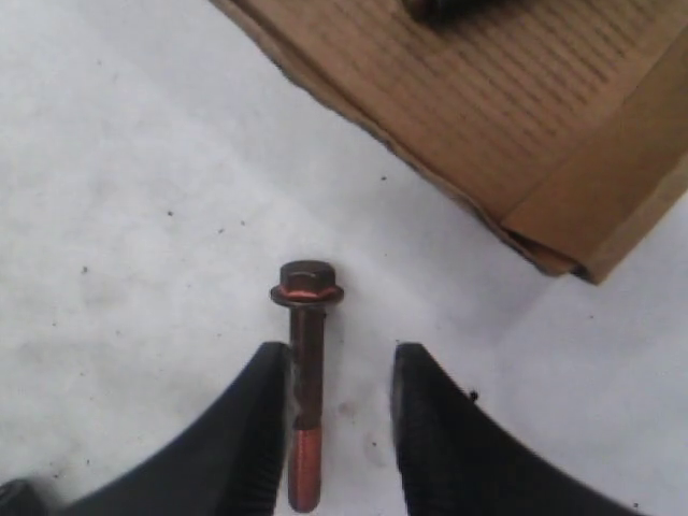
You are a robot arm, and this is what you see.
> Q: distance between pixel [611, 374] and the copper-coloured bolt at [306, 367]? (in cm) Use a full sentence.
The distance from pixel [611, 374] to the copper-coloured bolt at [306, 367] is 9.5 centimeters.
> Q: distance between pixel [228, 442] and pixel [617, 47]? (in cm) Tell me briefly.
The distance from pixel [228, 442] to pixel [617, 47] is 14.7 centimeters.
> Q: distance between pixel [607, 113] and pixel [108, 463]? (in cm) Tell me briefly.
The distance from pixel [607, 113] to pixel [108, 463] is 17.9 centimeters.
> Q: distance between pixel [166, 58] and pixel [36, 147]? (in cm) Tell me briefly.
The distance from pixel [166, 58] to pixel [36, 147] is 4.4 centimeters.
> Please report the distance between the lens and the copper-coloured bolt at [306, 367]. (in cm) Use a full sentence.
The image puts the copper-coloured bolt at [306, 367] at a depth of 15.2 centimeters.
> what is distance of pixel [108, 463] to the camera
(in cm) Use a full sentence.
Relative to the camera, pixel [108, 463] sits at a depth of 16.1 centimeters.
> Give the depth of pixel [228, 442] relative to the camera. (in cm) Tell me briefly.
Pixel [228, 442] sits 7.6 centimeters from the camera.
